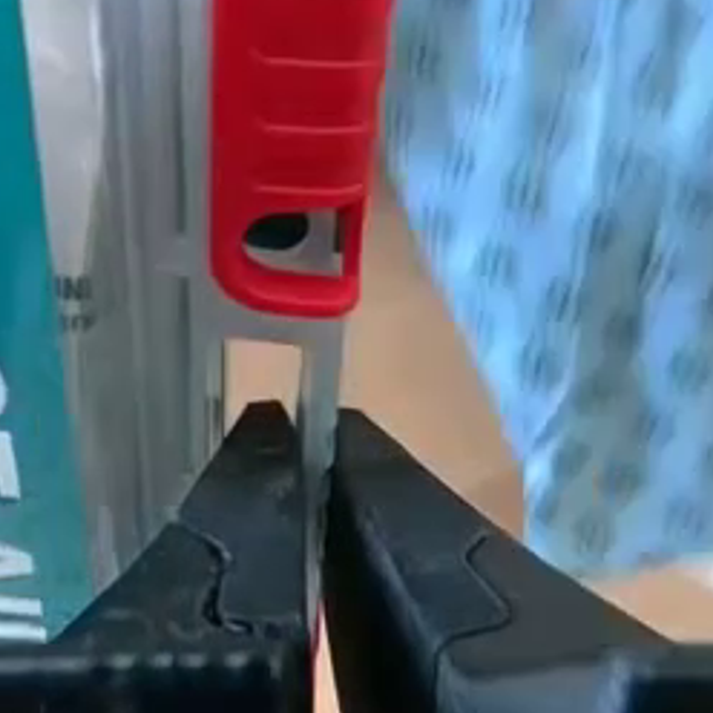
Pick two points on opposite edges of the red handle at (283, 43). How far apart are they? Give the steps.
Physical span ≈ 1.3 cm
Edges: (213, 42), (385, 45)
Span in pixels = sqrt((385 - 213)^2 + (45 - 42)^2) = 172 px
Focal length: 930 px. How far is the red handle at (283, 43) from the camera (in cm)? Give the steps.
Depth = focal length * physical span / span in pixels = 930 * 1.3 / 172 = 7.0 cm
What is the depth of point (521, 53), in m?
0.180
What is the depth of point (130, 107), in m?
0.083
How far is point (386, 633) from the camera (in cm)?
7.2
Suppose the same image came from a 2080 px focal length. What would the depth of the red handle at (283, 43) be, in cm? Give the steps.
Depth = focal length * physical span / span in pixels = 2080 * 1.3 / 172 = 15.7 cm
